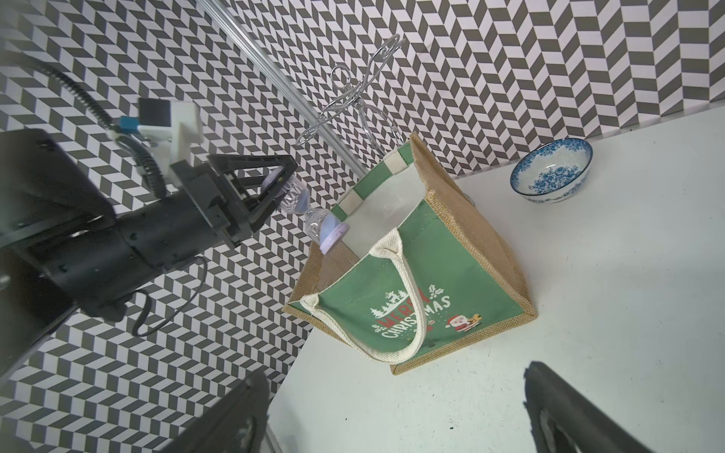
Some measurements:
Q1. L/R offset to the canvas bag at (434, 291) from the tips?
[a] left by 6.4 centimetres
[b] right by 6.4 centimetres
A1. b

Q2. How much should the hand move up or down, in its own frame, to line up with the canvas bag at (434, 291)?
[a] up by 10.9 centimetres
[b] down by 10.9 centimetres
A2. b

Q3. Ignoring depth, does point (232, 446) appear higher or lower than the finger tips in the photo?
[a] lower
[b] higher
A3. a

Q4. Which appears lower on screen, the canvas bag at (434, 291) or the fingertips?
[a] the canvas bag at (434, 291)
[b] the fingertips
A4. b

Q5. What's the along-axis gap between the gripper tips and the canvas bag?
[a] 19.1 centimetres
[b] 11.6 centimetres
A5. a

